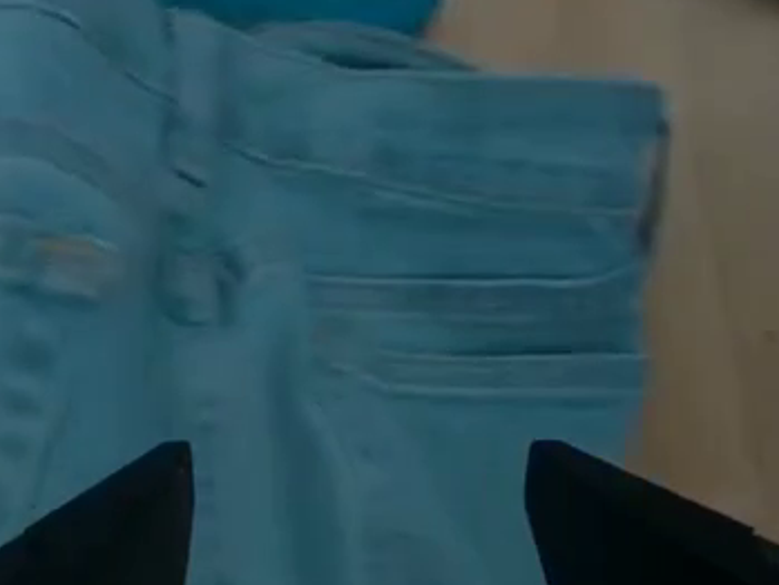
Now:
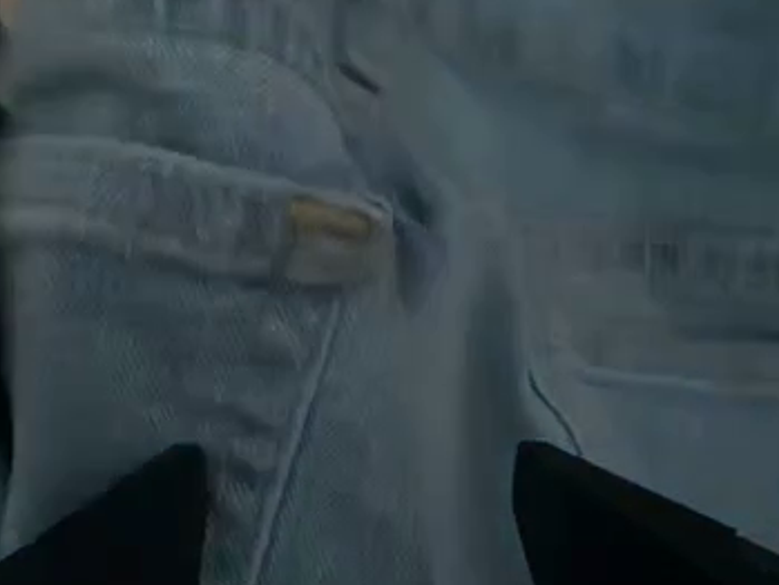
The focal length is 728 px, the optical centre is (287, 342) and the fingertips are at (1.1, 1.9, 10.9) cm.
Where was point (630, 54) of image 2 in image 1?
[392, 154]
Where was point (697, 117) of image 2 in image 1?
[441, 196]
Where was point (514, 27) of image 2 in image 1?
[304, 138]
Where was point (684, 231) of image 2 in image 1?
[444, 277]
